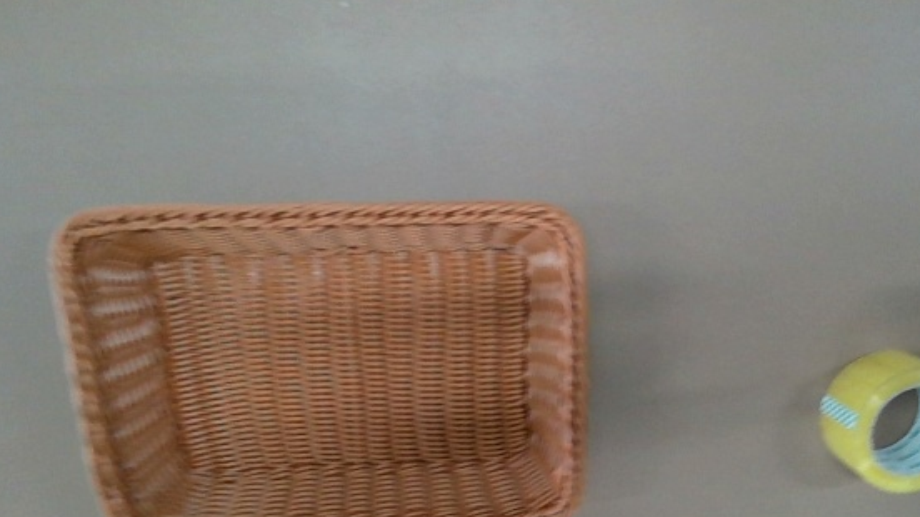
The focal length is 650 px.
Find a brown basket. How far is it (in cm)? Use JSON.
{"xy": [319, 374], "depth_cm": 50.0}
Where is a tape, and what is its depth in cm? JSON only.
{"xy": [900, 422], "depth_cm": 56.5}
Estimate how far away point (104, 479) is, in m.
0.445
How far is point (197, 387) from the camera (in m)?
0.491
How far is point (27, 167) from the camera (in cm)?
44.5
